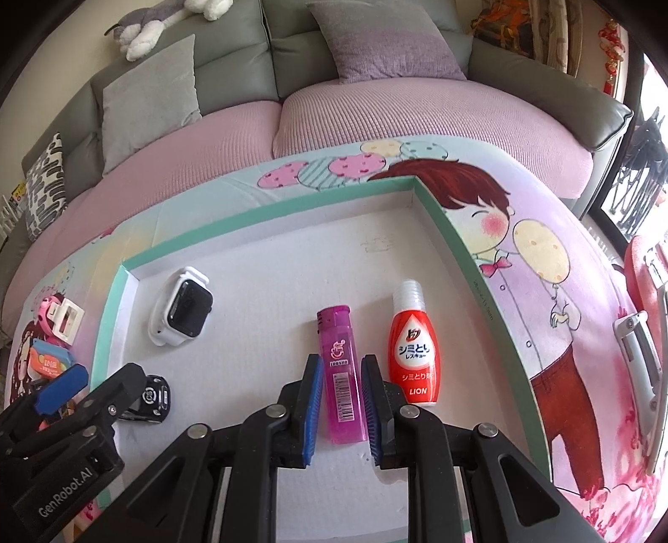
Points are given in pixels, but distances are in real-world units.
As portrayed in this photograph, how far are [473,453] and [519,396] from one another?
0.234ft

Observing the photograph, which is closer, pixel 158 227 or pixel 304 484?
pixel 304 484

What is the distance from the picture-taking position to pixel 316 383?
9.1 centimetres

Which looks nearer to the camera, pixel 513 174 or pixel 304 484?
pixel 304 484

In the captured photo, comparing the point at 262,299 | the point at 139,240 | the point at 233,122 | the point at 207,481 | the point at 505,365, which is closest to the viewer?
the point at 207,481

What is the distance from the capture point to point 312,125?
402 millimetres

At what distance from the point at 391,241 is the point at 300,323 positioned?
0.091 metres

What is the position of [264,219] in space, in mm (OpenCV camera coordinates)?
(-57, -43, 204)

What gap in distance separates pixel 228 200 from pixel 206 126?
17.70 inches

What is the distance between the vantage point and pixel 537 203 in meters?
0.199

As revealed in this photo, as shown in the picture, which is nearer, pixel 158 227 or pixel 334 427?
pixel 334 427

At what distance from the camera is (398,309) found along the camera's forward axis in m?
0.144

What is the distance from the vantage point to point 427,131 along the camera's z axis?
35.9cm

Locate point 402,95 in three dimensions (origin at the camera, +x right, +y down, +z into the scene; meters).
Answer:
(0.138, -0.369, 0.437)

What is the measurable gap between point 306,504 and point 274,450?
0.081 m

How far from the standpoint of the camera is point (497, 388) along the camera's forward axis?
11.6 cm

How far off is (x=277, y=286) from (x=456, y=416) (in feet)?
0.475

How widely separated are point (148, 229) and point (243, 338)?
239mm

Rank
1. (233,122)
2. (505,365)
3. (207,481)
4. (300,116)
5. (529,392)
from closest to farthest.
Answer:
(207,481), (529,392), (505,365), (300,116), (233,122)

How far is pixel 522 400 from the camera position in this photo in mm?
96

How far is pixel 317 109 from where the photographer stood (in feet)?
1.443

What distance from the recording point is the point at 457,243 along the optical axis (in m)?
0.157

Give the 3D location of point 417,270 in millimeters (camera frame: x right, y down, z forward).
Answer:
(58, -1, 175)
